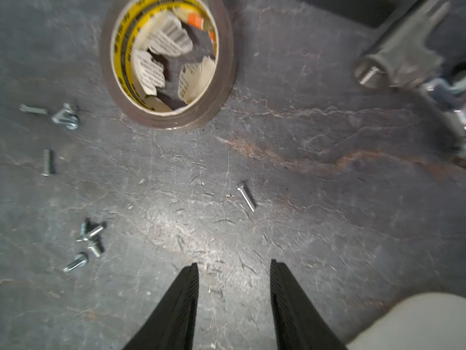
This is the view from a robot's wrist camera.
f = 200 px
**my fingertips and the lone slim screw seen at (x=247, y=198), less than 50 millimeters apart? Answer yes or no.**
No

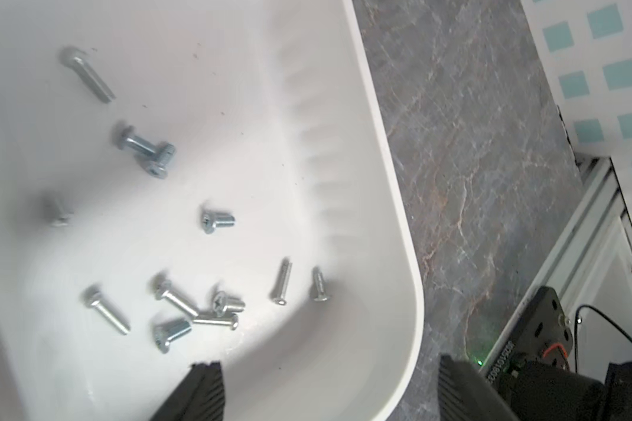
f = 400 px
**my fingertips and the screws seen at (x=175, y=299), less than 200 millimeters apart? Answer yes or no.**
Yes

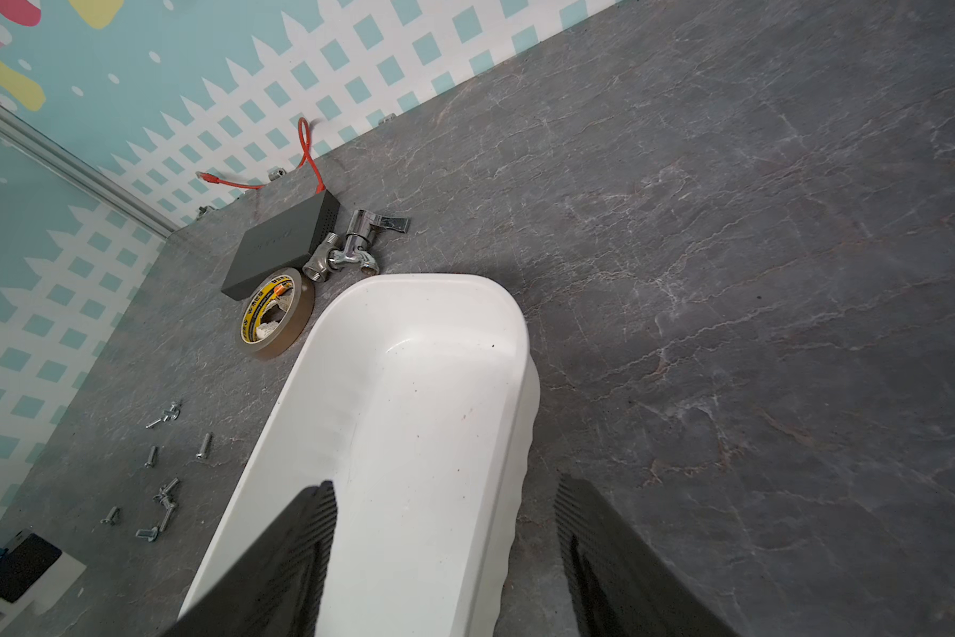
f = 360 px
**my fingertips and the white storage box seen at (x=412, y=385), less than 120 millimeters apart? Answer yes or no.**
No

